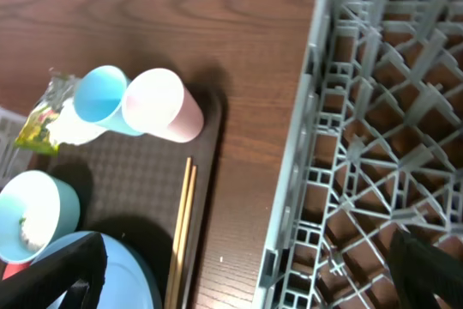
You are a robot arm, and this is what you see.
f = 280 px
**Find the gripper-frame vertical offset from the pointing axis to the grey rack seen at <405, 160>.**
down by 50 mm

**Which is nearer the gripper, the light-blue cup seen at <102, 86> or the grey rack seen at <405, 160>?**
the grey rack

